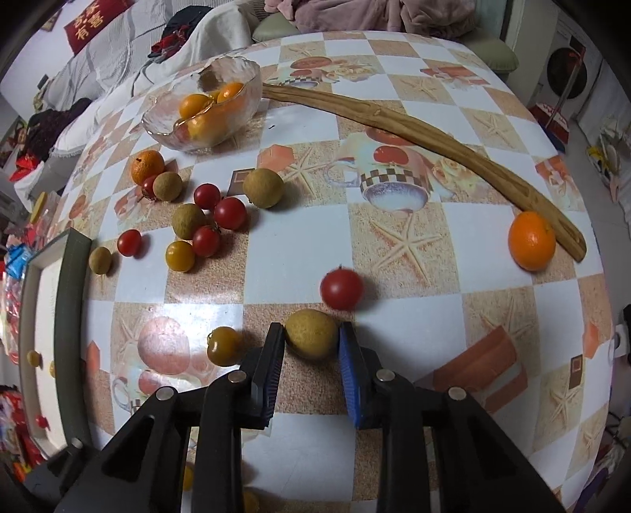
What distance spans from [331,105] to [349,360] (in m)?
0.201

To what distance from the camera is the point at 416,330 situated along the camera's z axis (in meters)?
0.122

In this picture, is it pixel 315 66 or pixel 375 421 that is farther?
pixel 315 66

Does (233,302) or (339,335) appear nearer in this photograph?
(339,335)

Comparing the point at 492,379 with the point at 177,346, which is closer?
the point at 492,379

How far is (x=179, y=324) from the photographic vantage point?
144 millimetres

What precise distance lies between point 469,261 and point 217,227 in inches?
6.68

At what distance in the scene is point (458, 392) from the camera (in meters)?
0.063

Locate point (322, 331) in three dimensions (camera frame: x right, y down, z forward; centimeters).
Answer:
(0.6, 2.9, 11.3)

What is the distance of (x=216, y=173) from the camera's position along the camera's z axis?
0.181 meters

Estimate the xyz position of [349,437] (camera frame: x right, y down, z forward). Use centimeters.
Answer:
(2.2, 9.2, 10.9)

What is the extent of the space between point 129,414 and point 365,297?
20.4 centimetres

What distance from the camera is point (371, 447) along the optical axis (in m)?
0.105

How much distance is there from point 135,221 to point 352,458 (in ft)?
0.835

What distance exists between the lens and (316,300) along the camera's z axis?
13.6cm

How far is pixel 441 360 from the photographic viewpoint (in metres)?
0.115

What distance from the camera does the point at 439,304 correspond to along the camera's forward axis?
12.5cm

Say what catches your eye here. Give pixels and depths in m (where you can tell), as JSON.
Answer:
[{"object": "tan longan", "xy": [312, 334], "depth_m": 0.112}, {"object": "curved wooden stick", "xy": [434, 134], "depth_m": 0.152}, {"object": "glass bowl", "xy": [205, 115]}, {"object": "red cherry tomato", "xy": [341, 288], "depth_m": 0.117}, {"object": "orange", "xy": [531, 247]}]
